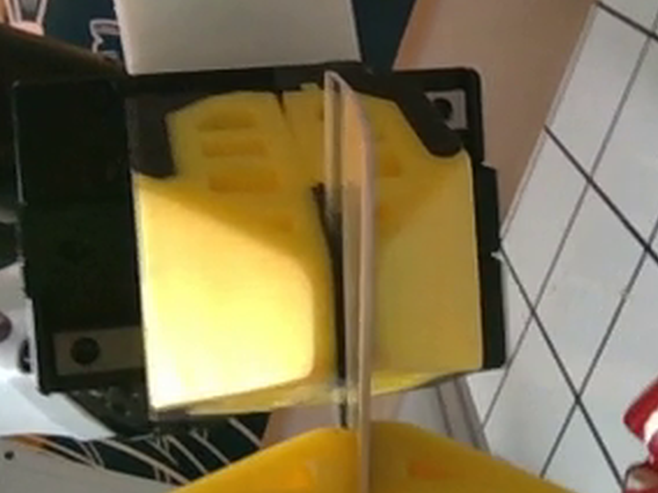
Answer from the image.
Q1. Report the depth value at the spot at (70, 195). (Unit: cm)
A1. about 18.7 centimeters

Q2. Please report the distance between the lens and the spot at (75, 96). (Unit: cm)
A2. about 18.2 centimeters

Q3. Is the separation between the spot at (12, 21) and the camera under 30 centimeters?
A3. no

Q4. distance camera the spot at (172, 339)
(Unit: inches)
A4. about 5.1 inches

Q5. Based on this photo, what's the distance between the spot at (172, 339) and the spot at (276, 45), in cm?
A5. about 7.9 centimeters

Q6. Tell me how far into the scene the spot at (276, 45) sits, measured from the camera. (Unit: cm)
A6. about 18.7 centimeters

